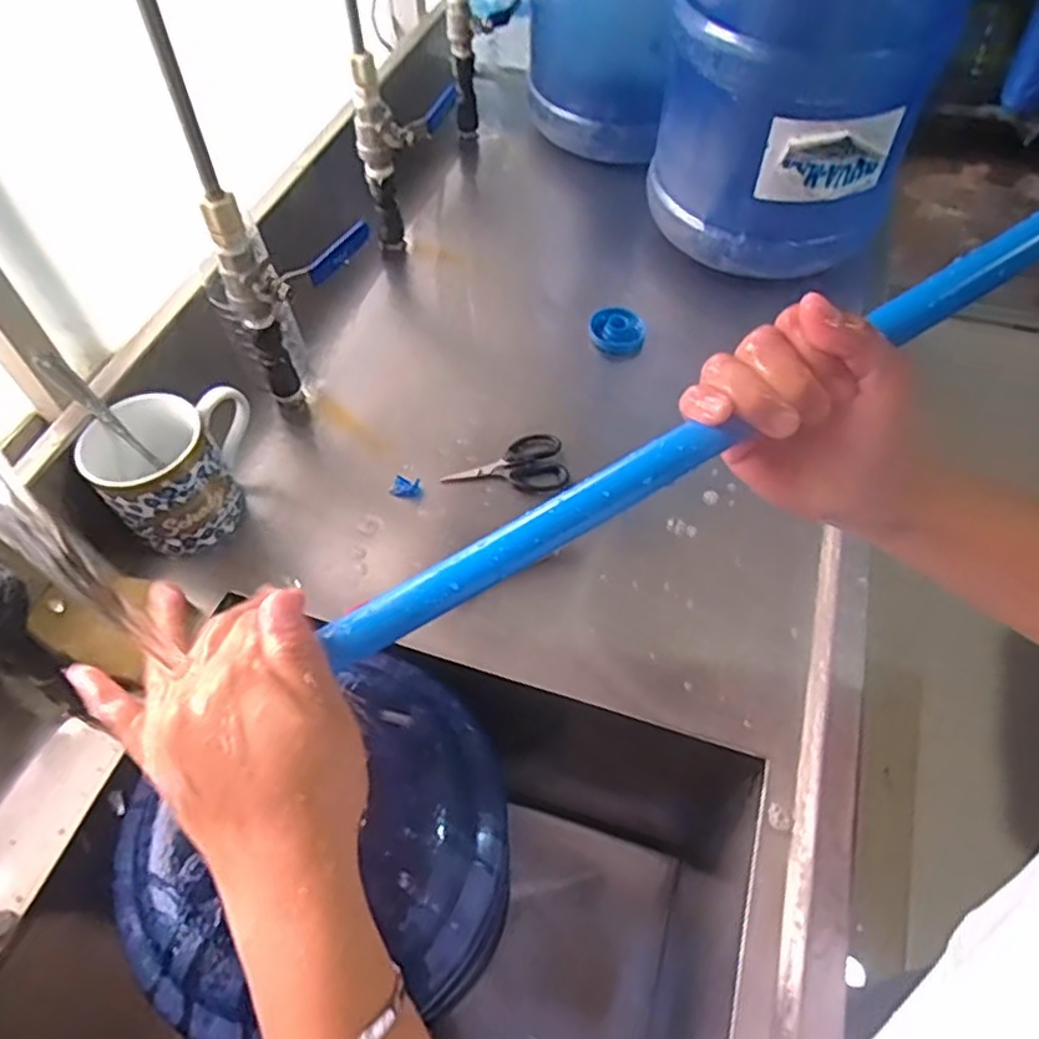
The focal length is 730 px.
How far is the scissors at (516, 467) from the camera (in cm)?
64.7
